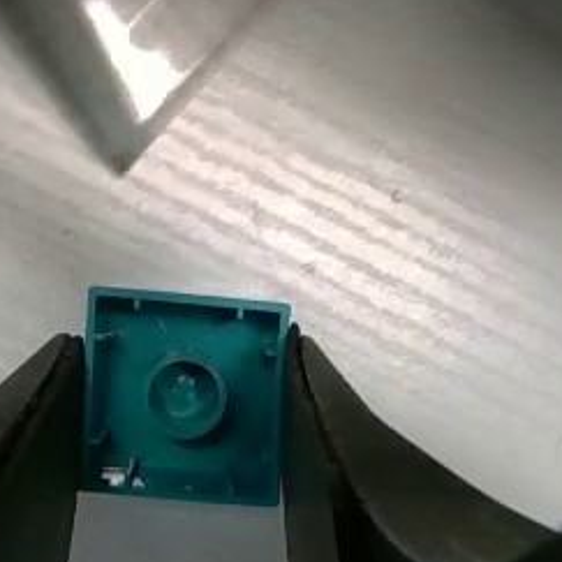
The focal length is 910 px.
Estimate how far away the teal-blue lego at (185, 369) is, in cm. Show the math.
Real size ≈ 3.2 cm
Opposite edges: (176, 499), (191, 296)
Size in pixels = √((191 − 176)² + (499 − 296)²) = 204 px
Distance = focal length × real size ÷ size in pixels = 910 × 3.2 ÷ 204 = 14.3 cm
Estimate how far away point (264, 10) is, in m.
0.17
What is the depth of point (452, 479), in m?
0.09
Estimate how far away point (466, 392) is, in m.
0.17
